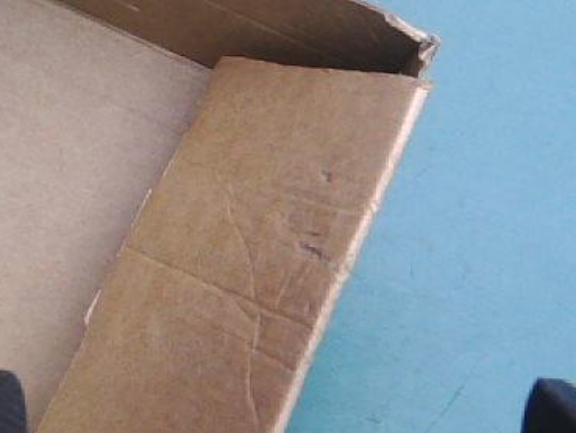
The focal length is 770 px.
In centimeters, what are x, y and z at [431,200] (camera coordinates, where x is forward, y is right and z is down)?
(34.5, 6.4, -0.7)

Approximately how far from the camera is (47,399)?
30.9 centimetres

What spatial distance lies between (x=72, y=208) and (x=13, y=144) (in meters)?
0.037

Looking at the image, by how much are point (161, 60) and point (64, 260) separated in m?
0.094

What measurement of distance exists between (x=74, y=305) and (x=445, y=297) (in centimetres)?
15.9

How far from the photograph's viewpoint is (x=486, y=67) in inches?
13.99

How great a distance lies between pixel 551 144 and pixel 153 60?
0.181 meters

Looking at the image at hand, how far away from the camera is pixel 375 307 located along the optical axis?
13.24 inches

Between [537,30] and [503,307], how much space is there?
0.419ft

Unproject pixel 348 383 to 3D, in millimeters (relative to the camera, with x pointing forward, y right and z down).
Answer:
(331, 26, 72)

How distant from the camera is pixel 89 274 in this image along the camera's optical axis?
316 millimetres

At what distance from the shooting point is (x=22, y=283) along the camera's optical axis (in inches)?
12.36

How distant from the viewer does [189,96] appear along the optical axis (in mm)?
329

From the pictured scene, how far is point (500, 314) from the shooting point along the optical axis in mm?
340

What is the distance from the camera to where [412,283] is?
1.112 ft

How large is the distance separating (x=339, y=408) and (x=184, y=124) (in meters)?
0.138

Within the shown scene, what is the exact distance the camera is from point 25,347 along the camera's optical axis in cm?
31.1

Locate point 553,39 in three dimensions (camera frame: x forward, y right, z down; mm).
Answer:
(359, 121, -81)
